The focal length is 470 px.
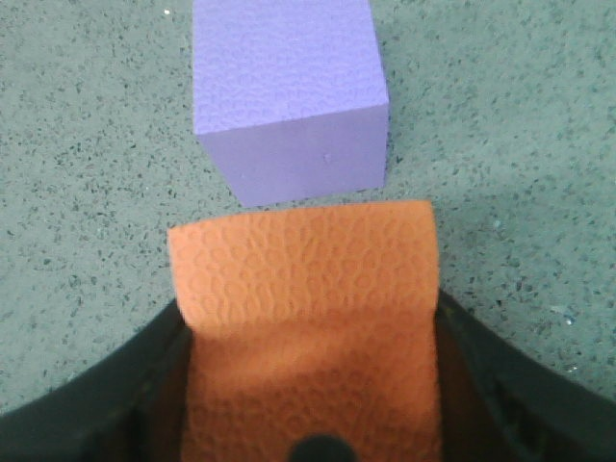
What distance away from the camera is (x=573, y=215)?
0.179 metres

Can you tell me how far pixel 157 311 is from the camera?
0.609 ft

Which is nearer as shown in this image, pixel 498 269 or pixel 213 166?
pixel 498 269

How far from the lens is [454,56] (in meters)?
0.214

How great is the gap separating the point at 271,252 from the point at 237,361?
0.022 metres

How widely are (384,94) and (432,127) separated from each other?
6.8cm

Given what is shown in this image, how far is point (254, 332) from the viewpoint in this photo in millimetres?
94

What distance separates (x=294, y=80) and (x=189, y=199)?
3.22 inches

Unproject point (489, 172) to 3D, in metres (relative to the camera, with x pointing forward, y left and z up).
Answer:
(0.190, -0.072, 0.015)

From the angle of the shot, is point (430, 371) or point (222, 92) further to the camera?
point (222, 92)

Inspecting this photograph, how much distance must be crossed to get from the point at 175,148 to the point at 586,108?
176mm

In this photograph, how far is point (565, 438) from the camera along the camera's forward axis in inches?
2.40

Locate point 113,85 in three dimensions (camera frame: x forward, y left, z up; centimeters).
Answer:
(23.5, 9.7, 6.1)

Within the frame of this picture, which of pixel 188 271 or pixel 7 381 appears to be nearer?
pixel 188 271

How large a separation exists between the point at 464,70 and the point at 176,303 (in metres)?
0.166

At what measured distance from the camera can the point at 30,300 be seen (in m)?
0.195

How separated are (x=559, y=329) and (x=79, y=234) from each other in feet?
0.628

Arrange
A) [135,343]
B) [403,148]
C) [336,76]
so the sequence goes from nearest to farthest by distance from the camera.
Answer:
[135,343] < [336,76] < [403,148]

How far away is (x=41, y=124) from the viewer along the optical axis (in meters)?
0.231

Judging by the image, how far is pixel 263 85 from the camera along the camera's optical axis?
0.148 metres

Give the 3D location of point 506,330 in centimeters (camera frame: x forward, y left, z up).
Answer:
(16.6, -6.9, -4.2)

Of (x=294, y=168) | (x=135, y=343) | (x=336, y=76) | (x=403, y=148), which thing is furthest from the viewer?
(x=403, y=148)

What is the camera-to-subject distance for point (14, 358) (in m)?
0.186
